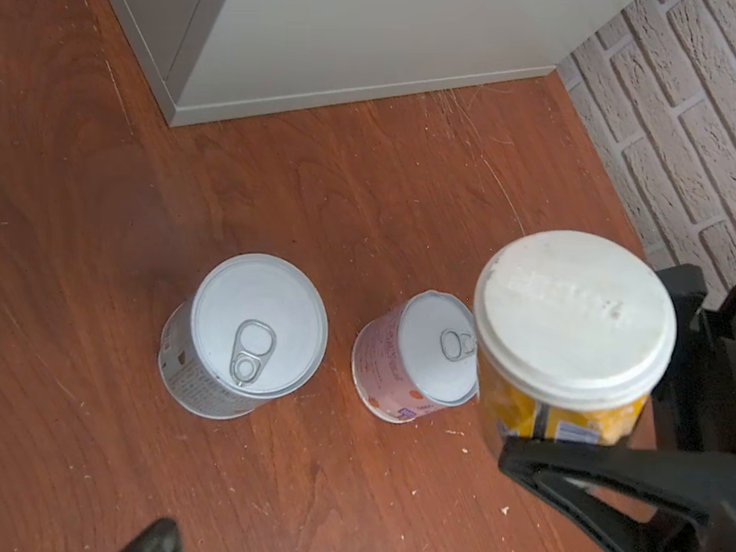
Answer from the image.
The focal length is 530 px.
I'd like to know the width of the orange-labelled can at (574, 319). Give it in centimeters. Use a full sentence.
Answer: Width-wise, the orange-labelled can at (574, 319) comes in at 6.5 centimetres.
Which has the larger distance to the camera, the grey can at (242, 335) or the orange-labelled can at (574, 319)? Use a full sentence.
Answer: Between the grey can at (242, 335) and the orange-labelled can at (574, 319), the greater distance from the camera belongs to the grey can.
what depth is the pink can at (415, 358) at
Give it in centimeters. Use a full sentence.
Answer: The camera is separated from the pink can at (415, 358) by 34.3 centimetres.
